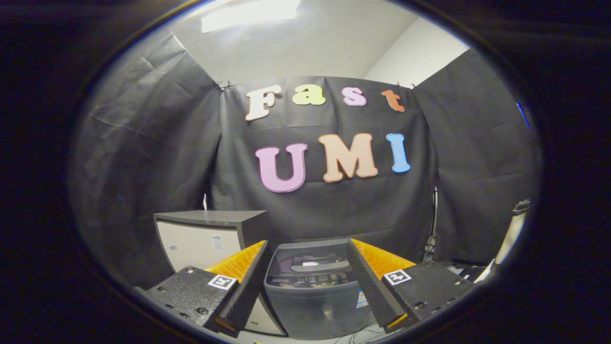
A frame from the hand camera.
> is the spot at pixel (255,117) closer than 20 inches to the camera
Options: Yes | No
No
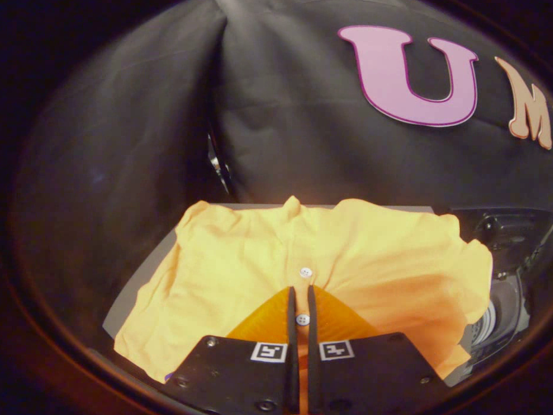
> is the spot at pixel (265,71) closer than 25 inches to the camera
Options: No | Yes
Yes
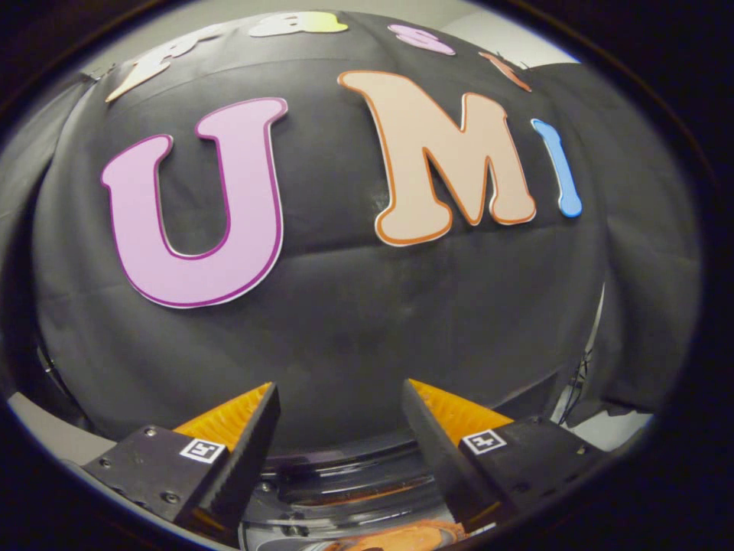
> is the spot at pixel (166,230) closer than 4.7 inches to the camera
Options: Yes | No
No
